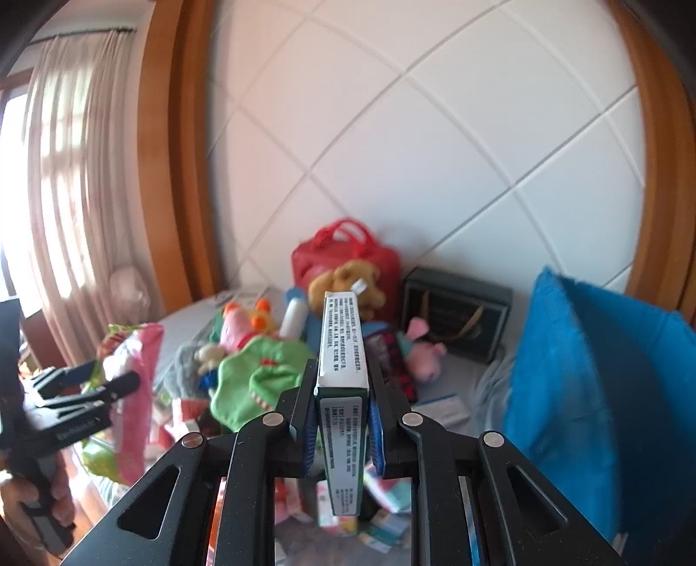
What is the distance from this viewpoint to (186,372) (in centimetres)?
39.4

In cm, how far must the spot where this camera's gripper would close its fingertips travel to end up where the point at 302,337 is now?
41.5

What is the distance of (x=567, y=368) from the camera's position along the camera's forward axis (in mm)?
189

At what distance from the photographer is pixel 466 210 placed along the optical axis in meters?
0.615

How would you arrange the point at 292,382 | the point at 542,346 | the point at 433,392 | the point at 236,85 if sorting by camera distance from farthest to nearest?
1. the point at 236,85
2. the point at 433,392
3. the point at 292,382
4. the point at 542,346

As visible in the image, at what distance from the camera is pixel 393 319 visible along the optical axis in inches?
26.13

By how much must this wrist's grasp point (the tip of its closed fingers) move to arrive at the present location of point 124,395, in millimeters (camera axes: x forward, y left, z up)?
(25, 182, -45)

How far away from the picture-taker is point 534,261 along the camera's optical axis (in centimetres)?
58.2

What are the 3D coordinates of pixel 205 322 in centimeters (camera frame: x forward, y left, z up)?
(77.5, 44.2, -8.2)

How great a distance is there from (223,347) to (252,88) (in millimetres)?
821

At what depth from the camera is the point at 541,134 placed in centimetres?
43.7

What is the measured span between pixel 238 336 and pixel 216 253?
0.595 meters

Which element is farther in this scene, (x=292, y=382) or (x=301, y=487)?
(x=292, y=382)

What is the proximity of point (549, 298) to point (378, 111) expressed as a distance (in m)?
0.604

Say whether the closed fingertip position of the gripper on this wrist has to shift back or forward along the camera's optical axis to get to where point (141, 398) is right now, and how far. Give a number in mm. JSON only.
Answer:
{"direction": "forward", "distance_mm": 49}

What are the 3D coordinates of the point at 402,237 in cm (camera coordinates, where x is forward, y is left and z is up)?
(71.6, -16.1, 16.3)

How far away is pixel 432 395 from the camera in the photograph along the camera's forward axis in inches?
20.44

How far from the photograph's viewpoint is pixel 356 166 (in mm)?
678

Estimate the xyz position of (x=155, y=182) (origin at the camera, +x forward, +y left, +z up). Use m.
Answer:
(0.779, 0.728, 0.441)

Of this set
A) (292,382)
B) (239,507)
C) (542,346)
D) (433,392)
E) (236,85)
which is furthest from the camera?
(236,85)

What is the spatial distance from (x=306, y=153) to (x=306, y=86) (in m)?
0.222

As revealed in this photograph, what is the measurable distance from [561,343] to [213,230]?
104.6 cm

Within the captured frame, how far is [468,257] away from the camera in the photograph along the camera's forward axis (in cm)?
66.2

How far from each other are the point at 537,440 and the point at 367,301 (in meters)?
0.391

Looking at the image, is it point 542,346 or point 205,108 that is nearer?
point 542,346

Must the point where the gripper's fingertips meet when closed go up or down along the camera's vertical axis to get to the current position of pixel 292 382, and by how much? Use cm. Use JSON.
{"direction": "down", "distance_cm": 9.3}

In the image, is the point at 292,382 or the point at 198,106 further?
the point at 198,106
